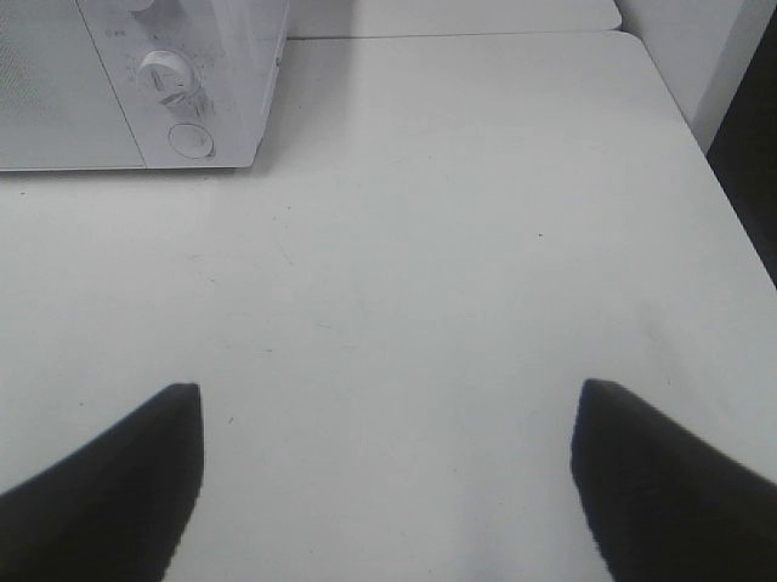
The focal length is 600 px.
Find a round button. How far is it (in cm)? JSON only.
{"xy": [190, 140], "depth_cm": 50.1}
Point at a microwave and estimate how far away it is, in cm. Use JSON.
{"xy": [114, 84], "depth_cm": 46.3}
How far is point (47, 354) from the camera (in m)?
0.42
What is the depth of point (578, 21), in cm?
70.1
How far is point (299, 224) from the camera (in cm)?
49.9
